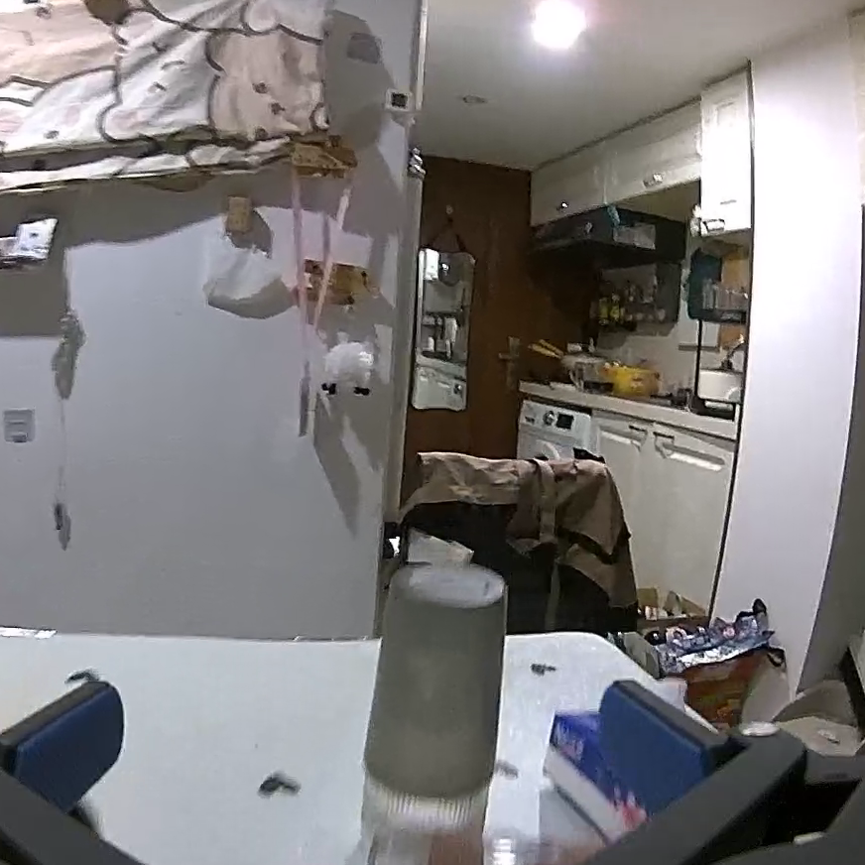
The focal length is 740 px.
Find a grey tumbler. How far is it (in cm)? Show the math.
Pixel: (441, 655)
Edges: (375, 680), (499, 697)
Apparent size = sqrt((499 - 375)**2 + (697 - 680)**2) = 125 px
Actual size ~ 6.5 cm
Distance = focal length * actual size / apparent size = 740 * 6.5 / 125 = 38.5 cm
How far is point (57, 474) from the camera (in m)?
1.200
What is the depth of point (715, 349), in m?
2.241
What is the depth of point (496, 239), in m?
3.304
